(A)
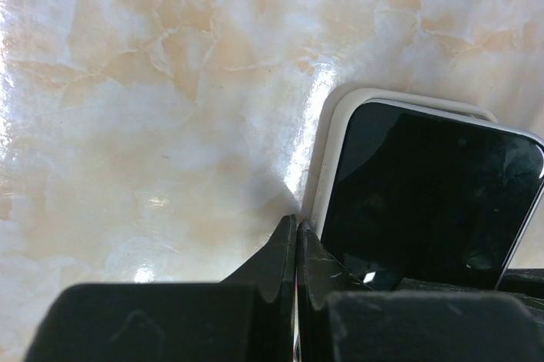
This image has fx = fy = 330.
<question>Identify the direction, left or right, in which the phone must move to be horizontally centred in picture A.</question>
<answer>left</answer>
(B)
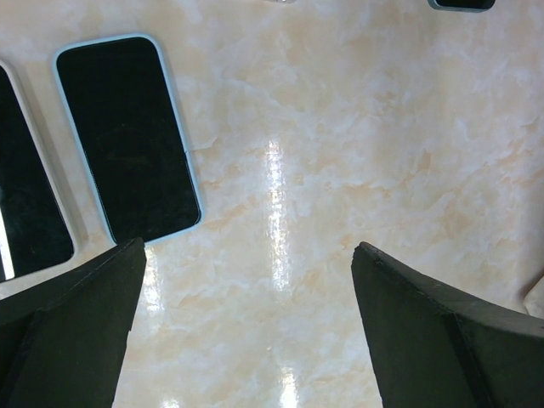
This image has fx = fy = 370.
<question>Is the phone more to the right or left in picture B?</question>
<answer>left</answer>
